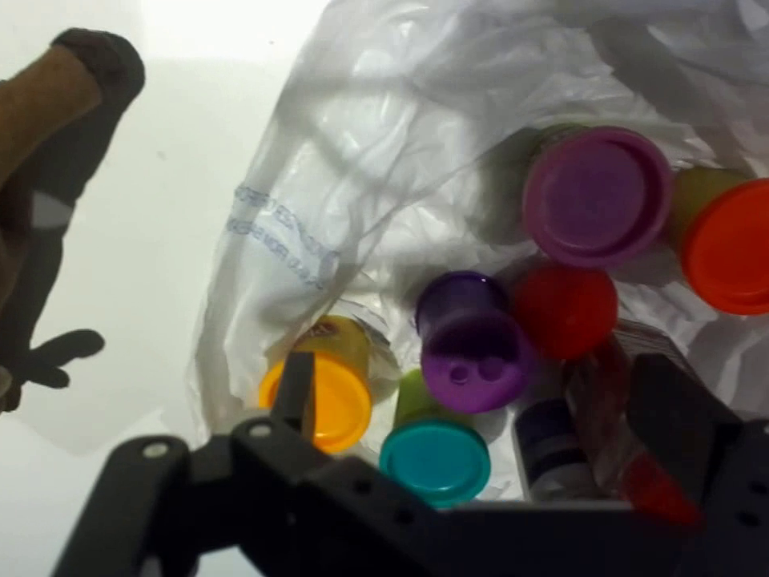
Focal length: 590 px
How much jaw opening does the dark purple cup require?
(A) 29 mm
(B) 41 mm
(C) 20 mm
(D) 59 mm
B
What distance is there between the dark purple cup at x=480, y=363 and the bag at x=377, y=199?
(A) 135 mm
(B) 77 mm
B
